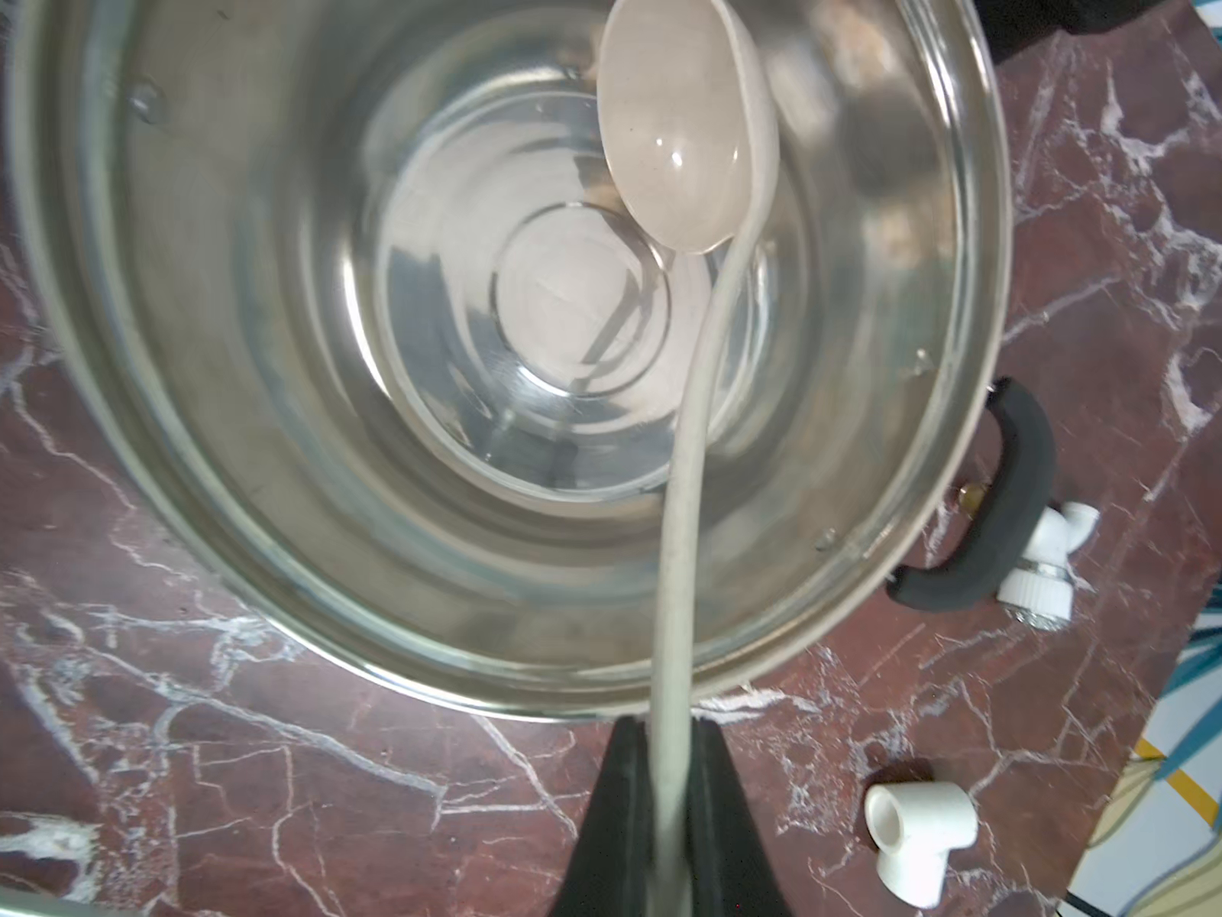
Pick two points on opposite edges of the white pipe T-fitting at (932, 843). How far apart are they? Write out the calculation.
Actual size ≈ 6.4 cm
Edge pixels: (877, 848), (975, 840)
Size in the image = √((975 − 877)² + (848 − 840)²) = 98 px
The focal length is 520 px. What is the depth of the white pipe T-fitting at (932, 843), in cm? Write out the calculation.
Depth = focal length × actual size ÷ size in the image = 520 × 6.4 ÷ 98 = 34.0 cm
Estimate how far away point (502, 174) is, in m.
0.237
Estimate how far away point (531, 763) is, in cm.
27.4
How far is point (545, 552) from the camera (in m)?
0.217
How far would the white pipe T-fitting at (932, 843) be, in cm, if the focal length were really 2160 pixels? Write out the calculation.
Depth = focal length × actual size ÷ size in the image = 2160 × 6.4 ÷ 98 = 141.1 cm
